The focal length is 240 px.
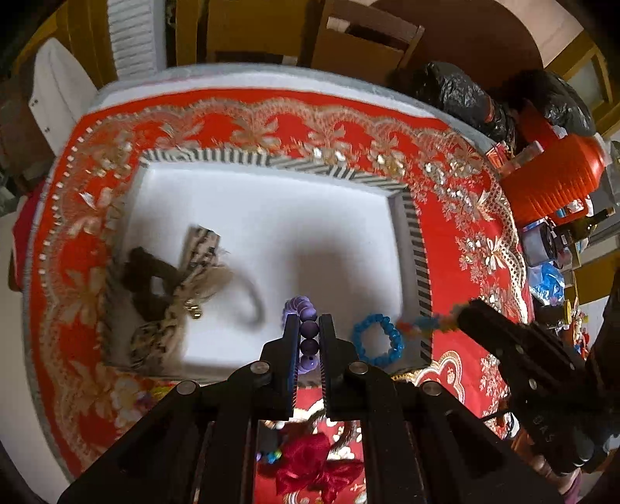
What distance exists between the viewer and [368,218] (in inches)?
11.51

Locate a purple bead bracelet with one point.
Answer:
(305,333)

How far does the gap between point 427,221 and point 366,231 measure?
12.0 centimetres

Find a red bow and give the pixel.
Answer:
(318, 468)

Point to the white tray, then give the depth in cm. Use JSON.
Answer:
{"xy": [271, 216], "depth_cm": 25.5}

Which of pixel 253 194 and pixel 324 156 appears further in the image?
pixel 324 156

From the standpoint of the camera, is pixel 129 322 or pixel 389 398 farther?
pixel 129 322

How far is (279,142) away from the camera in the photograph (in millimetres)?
295

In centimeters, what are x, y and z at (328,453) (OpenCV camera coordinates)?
(1.8, 19.4, 18.0)

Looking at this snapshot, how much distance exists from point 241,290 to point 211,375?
0.089 m

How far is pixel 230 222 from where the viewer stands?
240 mm

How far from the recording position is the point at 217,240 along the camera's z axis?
0.716 feet

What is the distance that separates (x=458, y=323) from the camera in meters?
0.133

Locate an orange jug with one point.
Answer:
(550,178)

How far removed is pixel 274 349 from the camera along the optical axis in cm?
9.3

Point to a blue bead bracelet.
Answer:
(378, 339)

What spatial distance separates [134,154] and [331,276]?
0.303 m

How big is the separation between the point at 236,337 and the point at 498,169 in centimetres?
71.3

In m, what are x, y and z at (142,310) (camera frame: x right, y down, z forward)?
(-0.155, 0.046, 0.176)

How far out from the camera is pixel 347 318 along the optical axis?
0.246 metres

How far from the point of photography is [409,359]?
0.789ft

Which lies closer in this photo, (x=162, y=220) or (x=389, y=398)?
(x=389, y=398)
